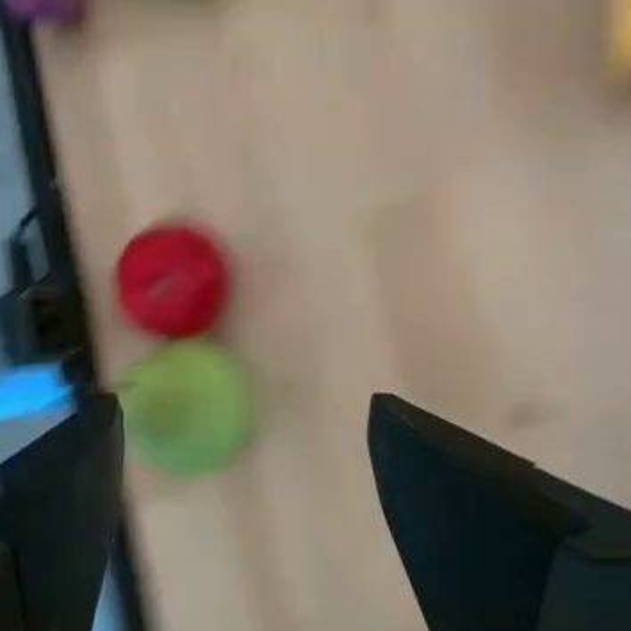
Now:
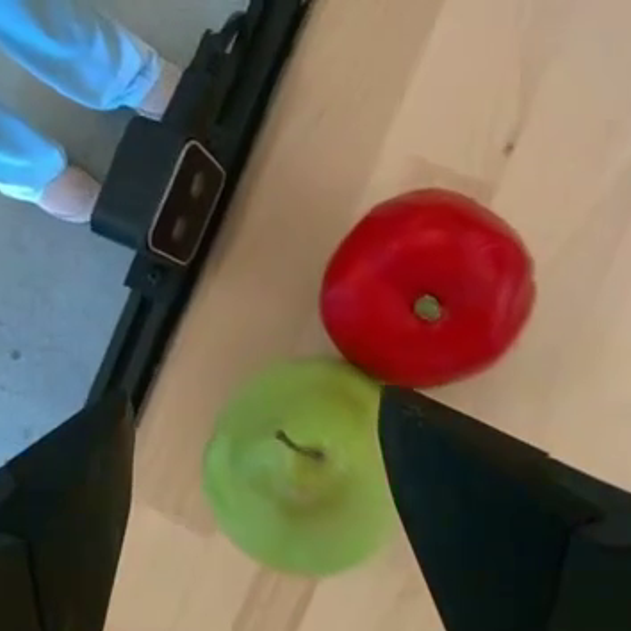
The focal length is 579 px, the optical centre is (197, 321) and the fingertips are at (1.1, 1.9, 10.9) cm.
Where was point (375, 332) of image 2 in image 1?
[172, 319]
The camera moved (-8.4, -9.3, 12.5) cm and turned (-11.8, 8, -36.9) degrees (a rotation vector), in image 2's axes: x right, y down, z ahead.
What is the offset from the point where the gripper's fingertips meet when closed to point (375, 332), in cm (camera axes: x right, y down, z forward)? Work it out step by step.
Same point in image 1: (172, 319)
Lens distortion: small
Corrected for the turn = (172, 319) rotated by (11.8, -8, 36.9) degrees = (139, 164)
Shift in x = 139 − 375 = -236 px
Pixels from centre = 139 − 197 = -58 px
Depth = (focal length × move right − pixels from centre × move ahead) / shift = (579 × (-8.4) − (-58) × 12.5) / (-236) = (-4863.6 − (-725)) / (-236) = -4138.6 / (-236) = 17.5 cm
Right of the camera = (x − centre x) × depth / focal length = (375 − 197) × 17.5 / 579 = 5.4 cm
Down from the camera = (y − centre y) × depth / focal length = (332 − 321) × 17.5 / 579 = 0.3 cm
Offset = (right, down, depth) − fingertips = (5.4, 0.3, 17.5) − (1.1, 1.9, 10.9) = (4.3, -1.6, 6.6) cm
Between the fingers? no
